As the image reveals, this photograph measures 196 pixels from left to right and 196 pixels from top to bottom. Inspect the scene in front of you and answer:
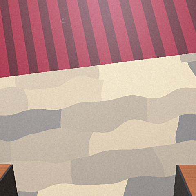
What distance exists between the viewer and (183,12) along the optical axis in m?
0.17

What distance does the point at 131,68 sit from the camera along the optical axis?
0.568 ft

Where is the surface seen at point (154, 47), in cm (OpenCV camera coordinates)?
(4.4, -3.9, 17.3)

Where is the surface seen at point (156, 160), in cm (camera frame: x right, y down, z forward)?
(4.2, 4.4, 15.9)

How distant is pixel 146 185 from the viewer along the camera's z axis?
0.518 ft

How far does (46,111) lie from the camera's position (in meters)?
0.18

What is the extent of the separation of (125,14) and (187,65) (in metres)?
0.06

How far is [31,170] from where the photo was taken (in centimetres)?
17.5

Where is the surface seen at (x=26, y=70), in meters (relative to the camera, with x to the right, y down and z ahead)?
(-0.058, -0.022, 0.190)

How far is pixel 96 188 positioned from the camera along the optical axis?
0.538ft

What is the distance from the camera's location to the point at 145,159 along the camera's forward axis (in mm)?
161

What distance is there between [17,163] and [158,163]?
106 millimetres

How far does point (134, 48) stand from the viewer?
0.578 ft

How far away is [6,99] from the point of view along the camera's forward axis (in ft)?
0.62
